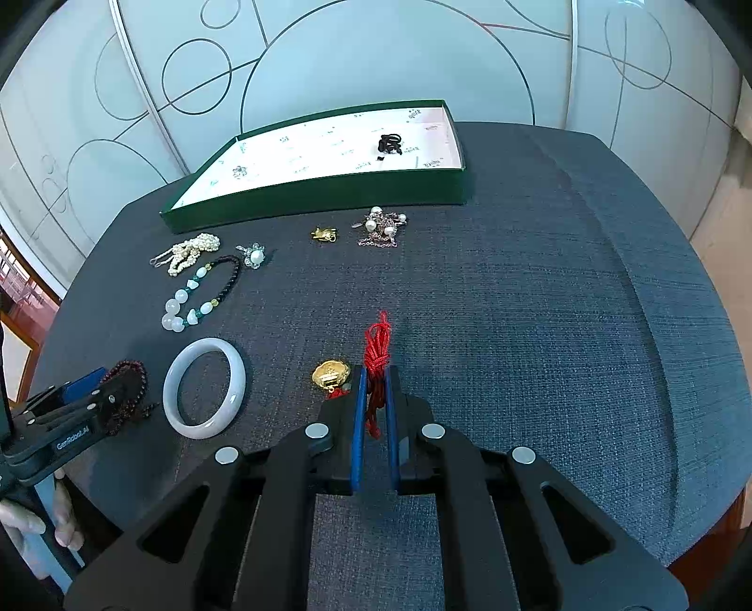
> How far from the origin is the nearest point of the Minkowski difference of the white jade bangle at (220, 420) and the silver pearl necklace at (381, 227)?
roughly 0.116m
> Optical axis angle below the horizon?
roughly 54 degrees
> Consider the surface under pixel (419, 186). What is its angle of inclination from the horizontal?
roughly 87 degrees
